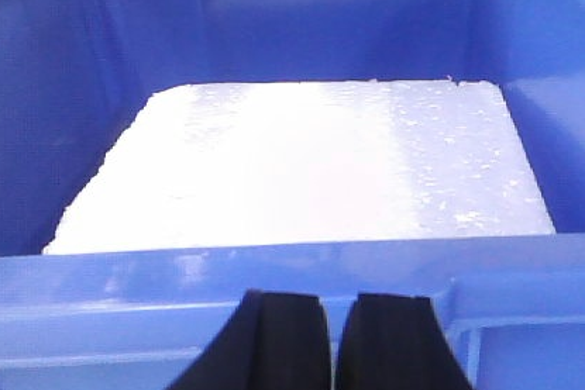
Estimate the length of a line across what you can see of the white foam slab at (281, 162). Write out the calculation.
Physical size ≈ 24.2 cm
Opposite edges: (97, 170), (525, 153)
Size in the image = sqrt((525 - 97)^2 + (170 - 153)^2) = 428 px
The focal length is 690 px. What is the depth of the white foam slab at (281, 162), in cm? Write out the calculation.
Distance from the camera = focal length * physical size / size in the image = 690 * 24.2 / 428 = 39.0 cm
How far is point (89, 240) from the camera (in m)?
0.34
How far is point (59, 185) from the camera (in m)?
0.48
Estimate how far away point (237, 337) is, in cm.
10.1
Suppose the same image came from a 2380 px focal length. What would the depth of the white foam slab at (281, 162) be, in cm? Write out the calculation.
Distance from the camera = focal length * physical size / size in the image = 2380 * 24.2 / 428 = 134.6 cm
